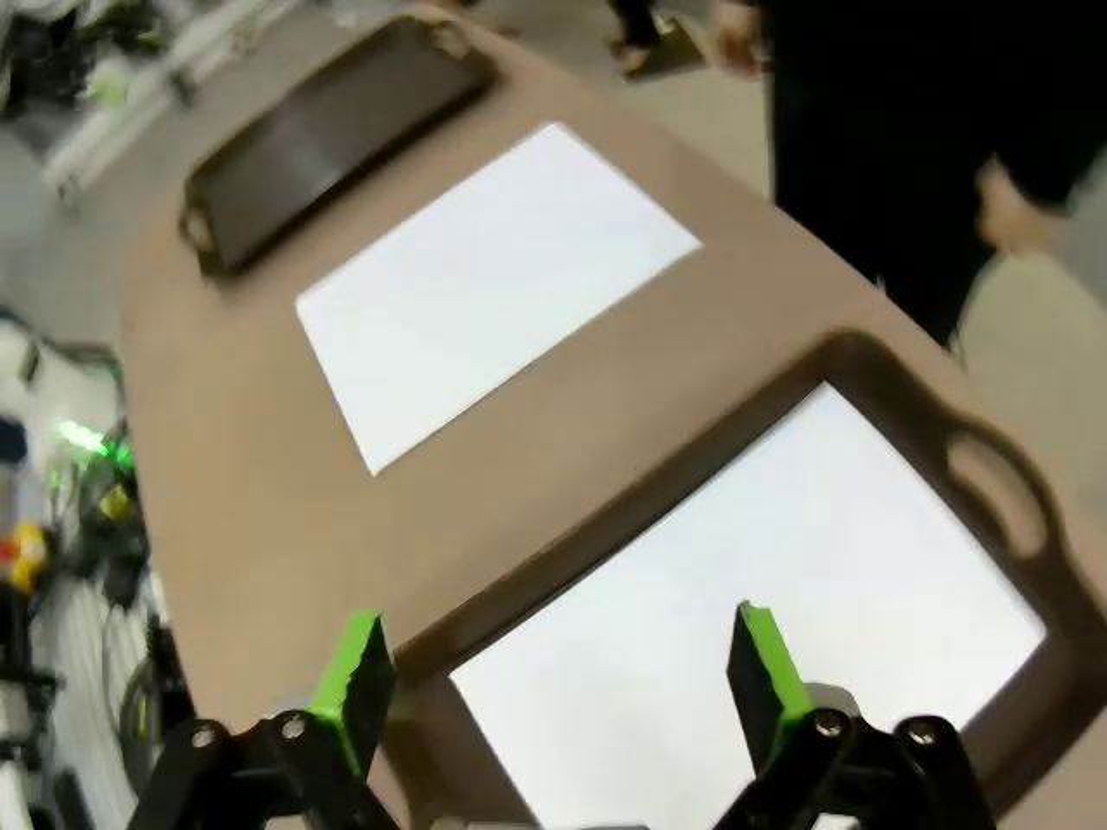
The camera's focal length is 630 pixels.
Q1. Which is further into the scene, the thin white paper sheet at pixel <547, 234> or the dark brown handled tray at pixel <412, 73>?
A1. the dark brown handled tray

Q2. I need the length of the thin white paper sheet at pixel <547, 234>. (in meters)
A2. 0.298 m

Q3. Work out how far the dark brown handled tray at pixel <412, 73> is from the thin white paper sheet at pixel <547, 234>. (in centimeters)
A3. 36.5 cm

